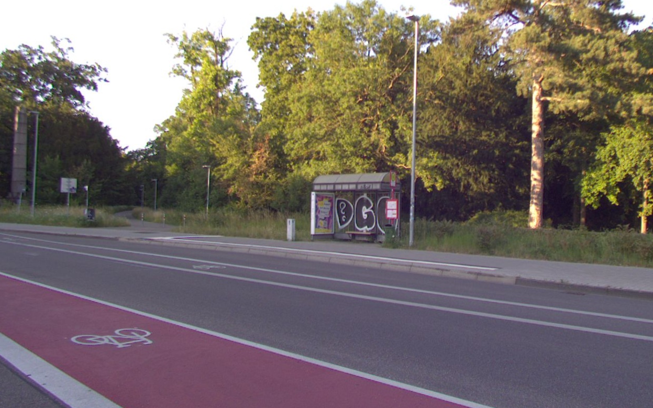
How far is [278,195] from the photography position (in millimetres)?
35281

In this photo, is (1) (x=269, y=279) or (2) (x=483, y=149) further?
(2) (x=483, y=149)

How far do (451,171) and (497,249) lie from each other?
29.5m

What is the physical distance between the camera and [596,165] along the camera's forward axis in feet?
131

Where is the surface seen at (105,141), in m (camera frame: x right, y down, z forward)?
(-26.85, -7.53, 66.36)

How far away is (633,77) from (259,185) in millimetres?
25701

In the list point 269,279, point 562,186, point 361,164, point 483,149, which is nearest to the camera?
point 269,279

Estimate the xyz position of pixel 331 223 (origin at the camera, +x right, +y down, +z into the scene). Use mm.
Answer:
(294, 891, 24436)

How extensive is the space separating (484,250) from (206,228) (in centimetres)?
1689

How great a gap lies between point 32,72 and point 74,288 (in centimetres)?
6182

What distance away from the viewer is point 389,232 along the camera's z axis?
1993cm

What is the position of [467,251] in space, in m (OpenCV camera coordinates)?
(4.96, 1.62, 17.92)

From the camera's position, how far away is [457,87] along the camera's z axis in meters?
46.3

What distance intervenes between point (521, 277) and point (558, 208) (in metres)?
47.1

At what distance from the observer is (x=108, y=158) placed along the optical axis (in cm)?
6455

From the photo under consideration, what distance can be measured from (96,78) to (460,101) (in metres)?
50.1

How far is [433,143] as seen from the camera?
141ft

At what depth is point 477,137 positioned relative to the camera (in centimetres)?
4651

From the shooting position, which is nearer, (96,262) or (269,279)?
(269,279)

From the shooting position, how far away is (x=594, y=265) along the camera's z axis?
47.1 ft

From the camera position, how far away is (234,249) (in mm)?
19336

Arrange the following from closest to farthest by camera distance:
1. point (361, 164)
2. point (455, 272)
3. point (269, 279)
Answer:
1. point (269, 279)
2. point (455, 272)
3. point (361, 164)

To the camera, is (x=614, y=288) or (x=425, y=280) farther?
(x=425, y=280)
